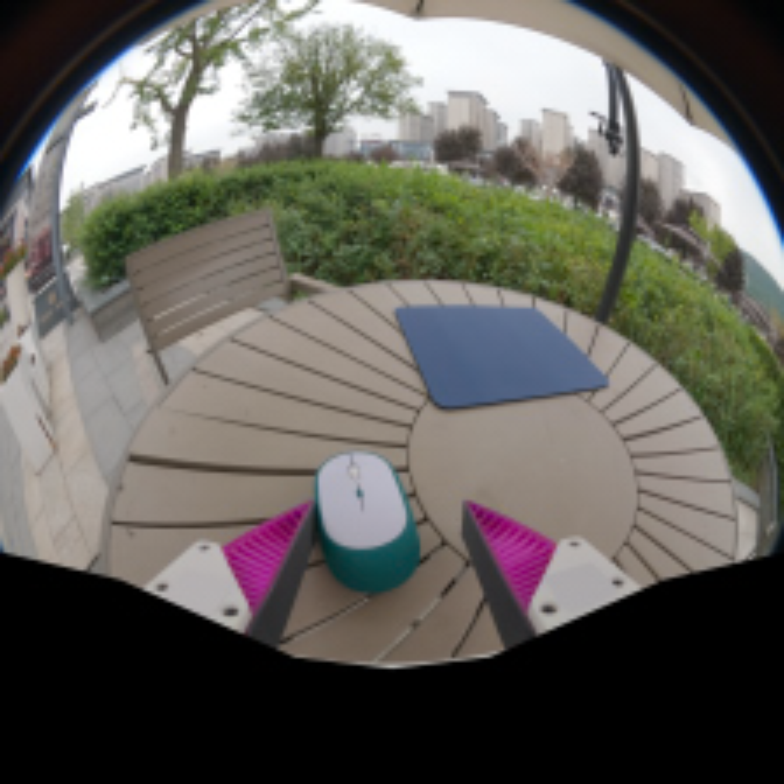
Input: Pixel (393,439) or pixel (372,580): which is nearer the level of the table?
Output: pixel (393,439)
